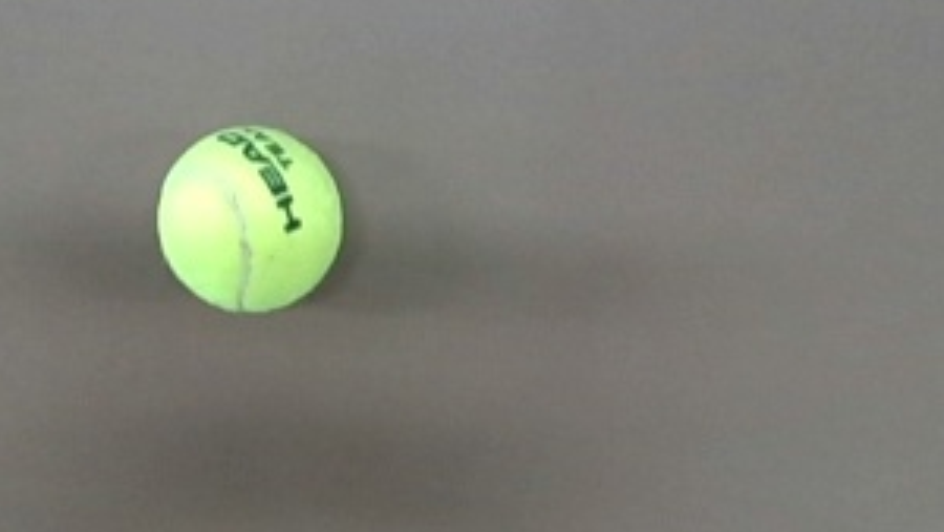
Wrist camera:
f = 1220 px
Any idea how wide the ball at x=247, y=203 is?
roughly 64 millimetres
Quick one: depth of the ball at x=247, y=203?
roughly 416 millimetres
